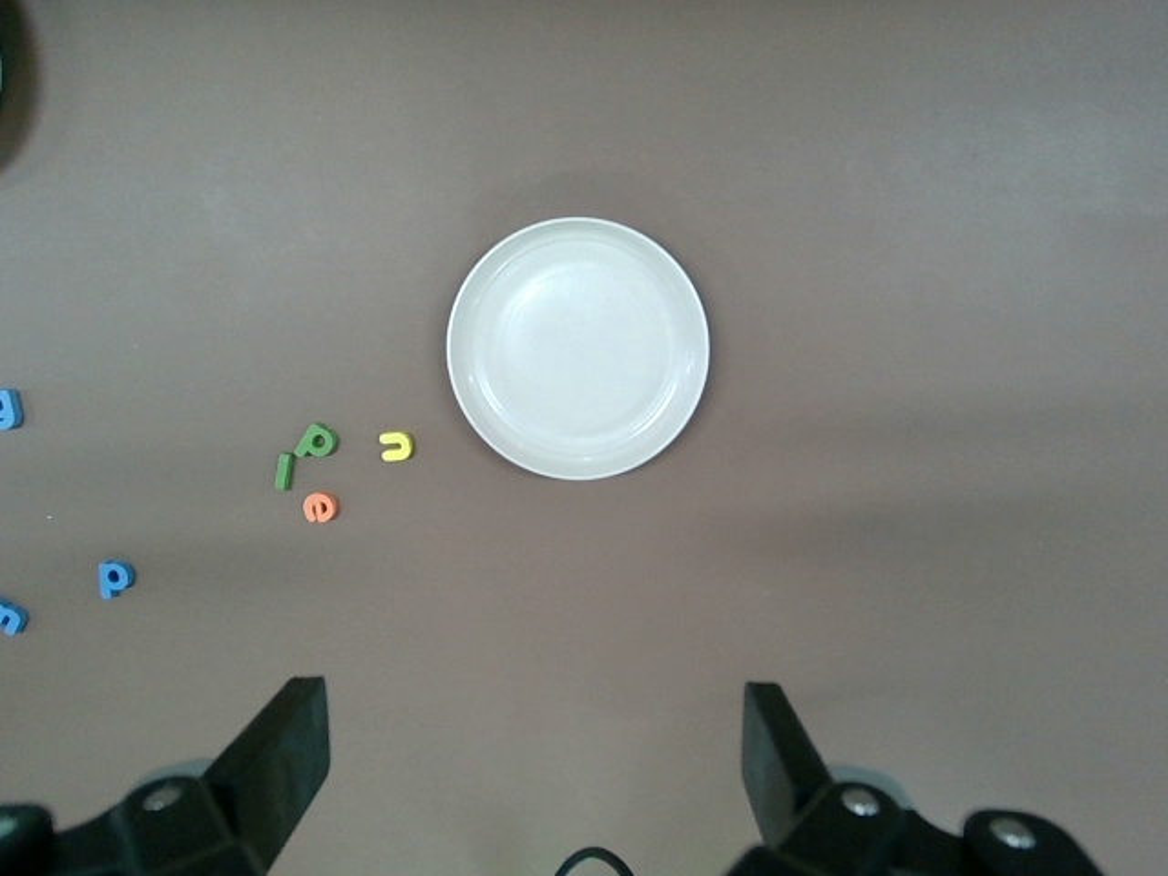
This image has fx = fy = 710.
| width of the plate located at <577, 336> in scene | 0.198 meters. |
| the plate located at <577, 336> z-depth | 0.553 meters. |
